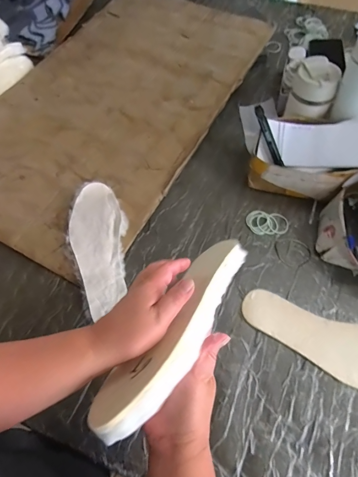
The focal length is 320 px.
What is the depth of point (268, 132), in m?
0.586
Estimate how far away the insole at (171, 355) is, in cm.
36.5
